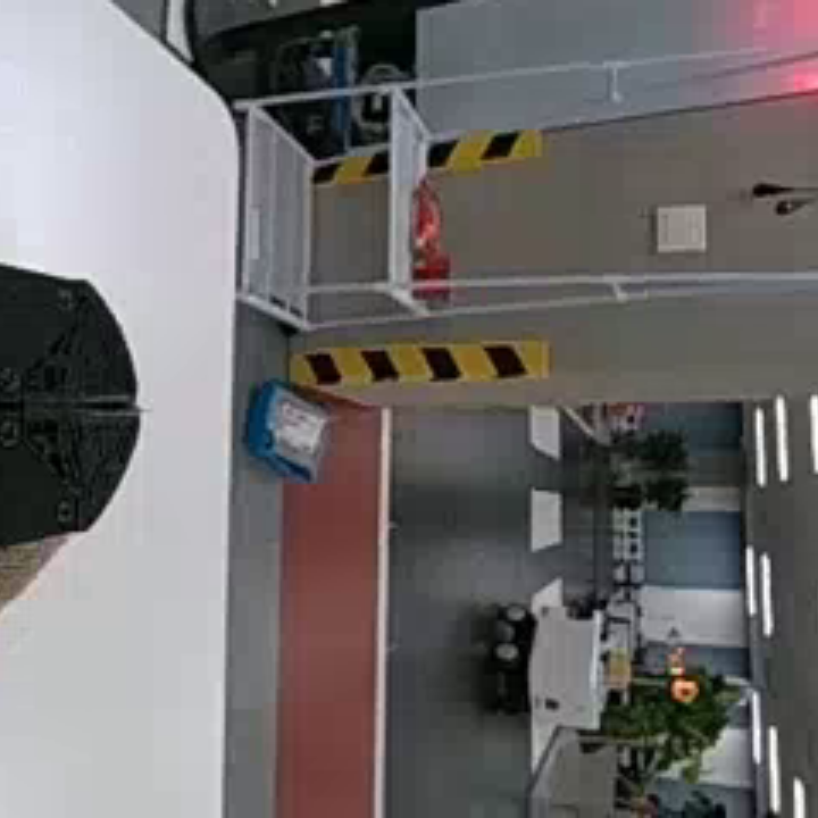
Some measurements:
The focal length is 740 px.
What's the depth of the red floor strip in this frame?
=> roughly 2.51 meters
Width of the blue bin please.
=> roughly 0.24 meters
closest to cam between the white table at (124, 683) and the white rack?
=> the white table
